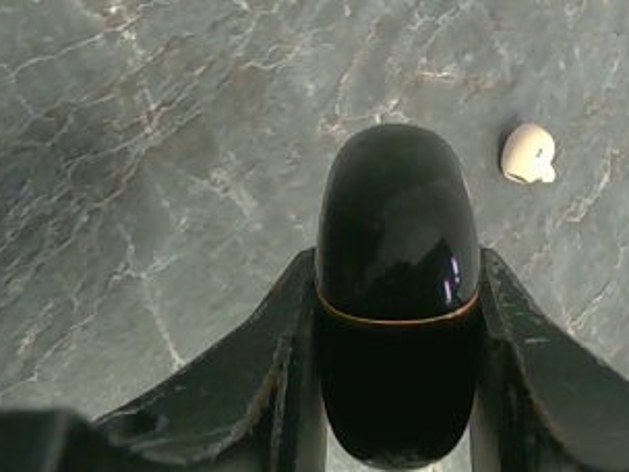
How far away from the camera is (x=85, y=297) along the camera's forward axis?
15.1 cm

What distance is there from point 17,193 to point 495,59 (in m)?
0.150

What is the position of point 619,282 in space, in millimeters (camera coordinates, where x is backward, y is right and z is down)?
(-322, 125, 19)

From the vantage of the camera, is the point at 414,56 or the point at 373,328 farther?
the point at 414,56

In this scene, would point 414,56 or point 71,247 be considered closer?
point 71,247

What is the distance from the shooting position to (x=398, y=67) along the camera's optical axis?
0.677ft

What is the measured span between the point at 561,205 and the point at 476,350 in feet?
0.562

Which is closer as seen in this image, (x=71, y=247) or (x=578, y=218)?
(x=71, y=247)

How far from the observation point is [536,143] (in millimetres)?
241

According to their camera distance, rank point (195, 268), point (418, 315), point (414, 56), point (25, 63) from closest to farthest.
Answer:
1. point (418, 315)
2. point (25, 63)
3. point (195, 268)
4. point (414, 56)

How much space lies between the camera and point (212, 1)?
162 mm

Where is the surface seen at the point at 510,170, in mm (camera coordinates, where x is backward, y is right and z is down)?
(-244, 60, -20)

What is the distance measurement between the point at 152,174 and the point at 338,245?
0.052m

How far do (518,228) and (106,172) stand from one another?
0.489ft

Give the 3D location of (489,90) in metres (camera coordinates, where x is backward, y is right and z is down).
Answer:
(-0.238, 0.053, -0.044)

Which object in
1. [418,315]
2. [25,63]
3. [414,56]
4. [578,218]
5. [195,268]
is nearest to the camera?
[418,315]

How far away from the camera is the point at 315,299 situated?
122 mm

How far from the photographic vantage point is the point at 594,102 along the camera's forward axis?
0.291 metres

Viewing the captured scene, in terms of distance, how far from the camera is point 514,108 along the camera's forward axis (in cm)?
25.0

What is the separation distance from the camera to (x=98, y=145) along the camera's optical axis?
5.87 inches

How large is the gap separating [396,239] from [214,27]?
0.227 ft

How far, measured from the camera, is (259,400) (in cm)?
8.6
